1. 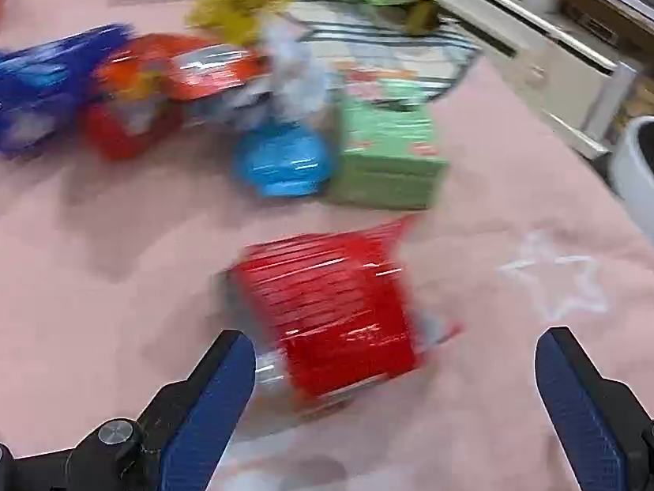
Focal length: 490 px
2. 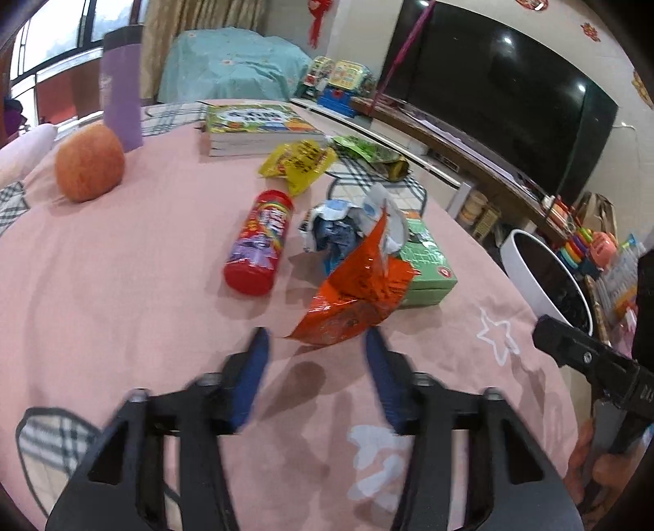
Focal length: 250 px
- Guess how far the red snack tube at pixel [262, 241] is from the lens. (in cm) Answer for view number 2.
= 16.0
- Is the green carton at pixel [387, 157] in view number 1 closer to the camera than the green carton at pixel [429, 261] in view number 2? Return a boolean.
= false
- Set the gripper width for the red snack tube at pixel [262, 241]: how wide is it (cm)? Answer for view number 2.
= 3.2
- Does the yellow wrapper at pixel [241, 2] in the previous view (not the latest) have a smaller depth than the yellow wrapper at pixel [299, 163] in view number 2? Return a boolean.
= false
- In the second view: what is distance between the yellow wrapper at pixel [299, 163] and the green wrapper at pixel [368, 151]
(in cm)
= 15.5
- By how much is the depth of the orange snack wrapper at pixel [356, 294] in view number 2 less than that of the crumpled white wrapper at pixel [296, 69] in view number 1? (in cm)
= 8.9
